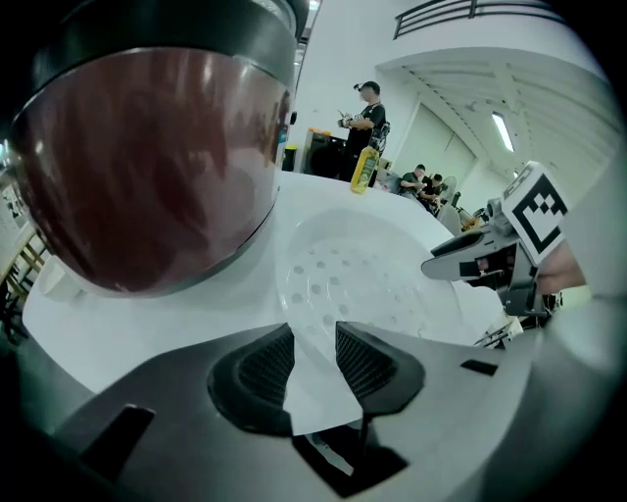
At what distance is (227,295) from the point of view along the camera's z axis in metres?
0.143

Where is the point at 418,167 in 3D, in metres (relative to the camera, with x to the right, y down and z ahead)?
(2.105, -1.680, 2.387)

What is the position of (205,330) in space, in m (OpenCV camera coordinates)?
(-0.104, 0.077, 0.112)

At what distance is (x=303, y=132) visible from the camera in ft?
7.270

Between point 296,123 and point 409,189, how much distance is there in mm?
2444

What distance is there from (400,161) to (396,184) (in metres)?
0.845

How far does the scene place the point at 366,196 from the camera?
46.4 cm

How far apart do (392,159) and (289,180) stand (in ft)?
11.410

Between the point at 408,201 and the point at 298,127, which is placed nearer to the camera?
the point at 408,201

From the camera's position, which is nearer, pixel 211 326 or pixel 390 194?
pixel 211 326

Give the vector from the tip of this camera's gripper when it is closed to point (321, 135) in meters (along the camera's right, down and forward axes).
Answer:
(0.095, -1.630, 1.626)

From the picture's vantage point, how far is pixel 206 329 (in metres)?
0.113

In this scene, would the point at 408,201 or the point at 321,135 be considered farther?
the point at 321,135

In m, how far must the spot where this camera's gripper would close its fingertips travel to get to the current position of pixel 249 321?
0.077

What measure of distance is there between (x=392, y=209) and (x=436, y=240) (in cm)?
17.1

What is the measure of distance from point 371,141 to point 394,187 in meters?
2.924

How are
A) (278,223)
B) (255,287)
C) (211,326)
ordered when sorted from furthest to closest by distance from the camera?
(278,223)
(255,287)
(211,326)

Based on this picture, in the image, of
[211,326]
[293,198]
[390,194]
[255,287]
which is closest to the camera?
[211,326]

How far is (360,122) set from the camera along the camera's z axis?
3.859 feet

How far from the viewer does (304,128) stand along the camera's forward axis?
2.171 metres

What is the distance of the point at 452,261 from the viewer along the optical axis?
0.436 ft

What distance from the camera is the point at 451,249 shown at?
17.1 cm

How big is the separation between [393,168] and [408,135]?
0.819 metres

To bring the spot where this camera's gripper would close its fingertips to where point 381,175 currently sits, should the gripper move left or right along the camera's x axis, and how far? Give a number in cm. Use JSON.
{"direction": "right", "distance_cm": 133.7}

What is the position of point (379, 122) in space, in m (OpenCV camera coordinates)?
(0.700, -1.378, 1.214)

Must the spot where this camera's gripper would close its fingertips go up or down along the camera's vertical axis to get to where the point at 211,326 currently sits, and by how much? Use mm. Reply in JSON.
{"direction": "down", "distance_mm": 20}

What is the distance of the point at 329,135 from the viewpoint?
1748mm
